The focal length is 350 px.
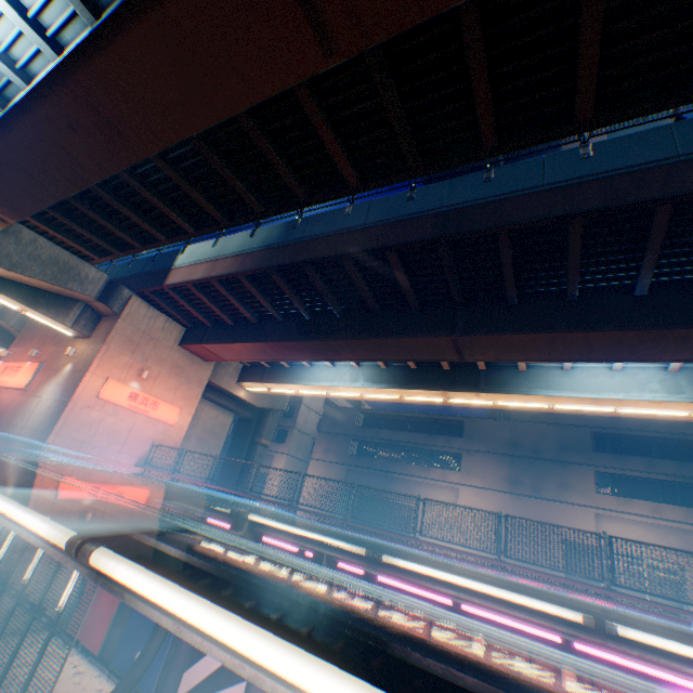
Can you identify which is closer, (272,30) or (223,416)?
(272,30)

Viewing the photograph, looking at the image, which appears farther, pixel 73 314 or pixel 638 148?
pixel 73 314

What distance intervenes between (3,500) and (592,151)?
1316 cm

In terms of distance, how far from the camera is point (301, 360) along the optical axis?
717 inches

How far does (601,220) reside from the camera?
925cm

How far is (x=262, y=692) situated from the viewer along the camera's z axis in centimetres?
1054

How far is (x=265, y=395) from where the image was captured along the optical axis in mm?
27422

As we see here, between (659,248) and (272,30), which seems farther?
(659,248)

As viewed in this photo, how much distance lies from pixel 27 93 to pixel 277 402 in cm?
2337

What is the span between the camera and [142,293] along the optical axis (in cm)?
1952

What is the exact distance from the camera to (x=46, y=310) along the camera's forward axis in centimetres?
1661

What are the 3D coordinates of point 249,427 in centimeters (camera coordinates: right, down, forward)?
(-788, 656, 2817)

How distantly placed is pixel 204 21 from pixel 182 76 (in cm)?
118

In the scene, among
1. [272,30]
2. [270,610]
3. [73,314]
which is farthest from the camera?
[73,314]

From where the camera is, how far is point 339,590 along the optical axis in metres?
10.9

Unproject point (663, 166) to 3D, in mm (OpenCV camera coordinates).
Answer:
(7670, -4366, 8391)

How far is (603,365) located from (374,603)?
13.2 meters

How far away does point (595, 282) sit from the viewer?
10875mm

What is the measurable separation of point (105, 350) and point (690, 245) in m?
22.7

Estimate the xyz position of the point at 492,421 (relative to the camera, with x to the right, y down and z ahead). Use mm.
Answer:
(13063, 6750, 31078)

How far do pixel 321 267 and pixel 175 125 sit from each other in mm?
7098

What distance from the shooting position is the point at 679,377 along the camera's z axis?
1348 cm

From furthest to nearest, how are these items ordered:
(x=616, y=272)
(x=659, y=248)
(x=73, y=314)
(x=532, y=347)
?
(x=73, y=314), (x=532, y=347), (x=616, y=272), (x=659, y=248)
